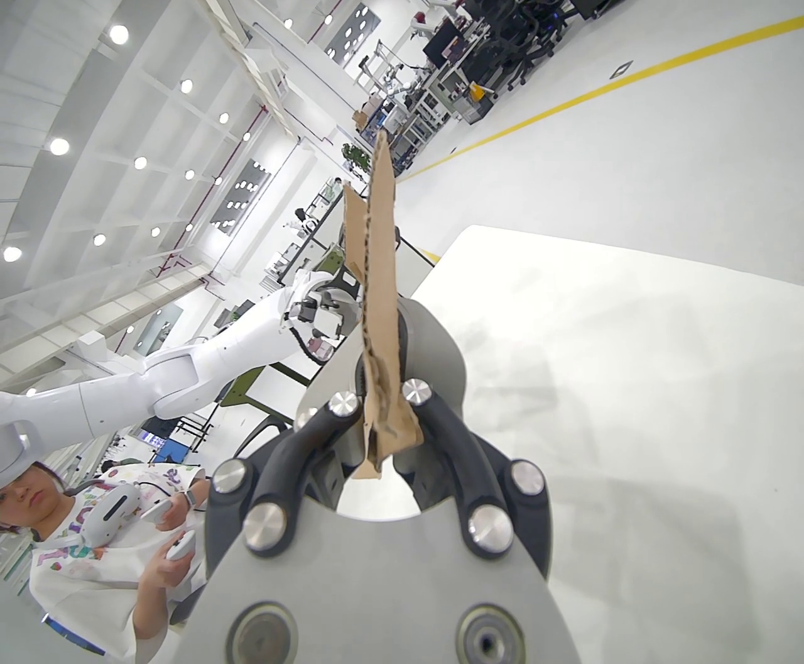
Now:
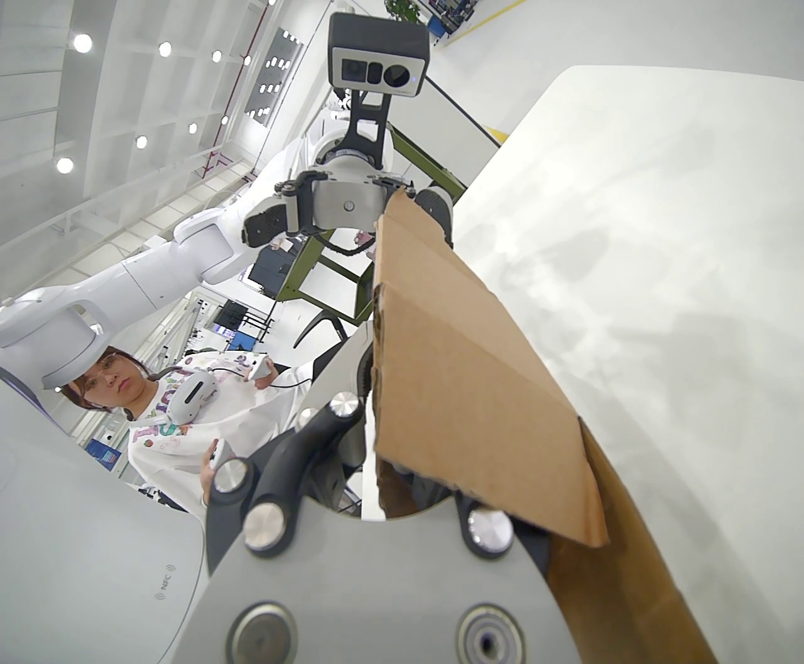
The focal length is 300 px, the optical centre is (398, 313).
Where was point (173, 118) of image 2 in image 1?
[136, 221]
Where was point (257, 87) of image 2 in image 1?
[224, 203]
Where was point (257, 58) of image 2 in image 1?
[228, 180]
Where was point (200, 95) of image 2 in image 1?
[168, 204]
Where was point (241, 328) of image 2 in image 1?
[173, 435]
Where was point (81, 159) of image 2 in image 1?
[31, 249]
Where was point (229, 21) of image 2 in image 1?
[206, 148]
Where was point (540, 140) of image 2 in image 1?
[453, 276]
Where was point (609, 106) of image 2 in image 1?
[496, 256]
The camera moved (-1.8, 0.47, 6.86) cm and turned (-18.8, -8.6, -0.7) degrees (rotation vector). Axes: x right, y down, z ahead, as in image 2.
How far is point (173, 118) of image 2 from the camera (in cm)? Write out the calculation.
Match in image 1: (136, 221)
Lens distortion: too large to triangulate
Depth by eye ≈ 453.6 cm
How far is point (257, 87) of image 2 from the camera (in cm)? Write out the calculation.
Match in image 1: (224, 203)
Lens distortion: too large to triangulate
Depth by eye ≈ 523.1 cm
